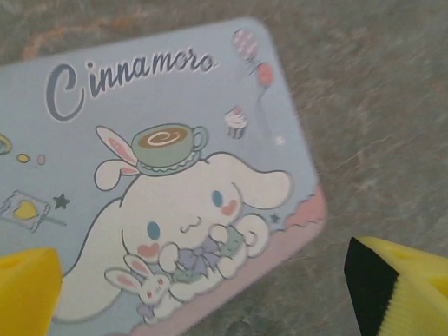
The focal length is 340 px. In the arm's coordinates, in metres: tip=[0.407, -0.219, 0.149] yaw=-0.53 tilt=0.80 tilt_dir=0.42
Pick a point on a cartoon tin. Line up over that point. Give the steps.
Cartoon tin: at (122, 172)
Where the gripper would land: (132, 233)
Error right in the picture ≈ -0.005 m
Error up in the picture ≈ 0.026 m
Picture right, in the arm's axes = (cos(yaw), sin(yaw)) = (cos(-0.53), sin(-0.53)) = (0.863, -0.506)
Picture up, in the arm's axes = (-sin(yaw), cos(yaw)) = (0.506, 0.863)
Move = error right · picture right + error up · picture up = -0.005 · (0.863, -0.506) + 0.026 · (0.506, 0.863) = (0.009, 0.025) m
New position = tip + move = (0.407, -0.219) + (0.009, 0.025) = (0.416, -0.194) m
Length of the move = √(0.009² + 0.025²) = 0.027 m
Already lined up (within 0.02 m)? 0.027 ≥ 0.02, so no
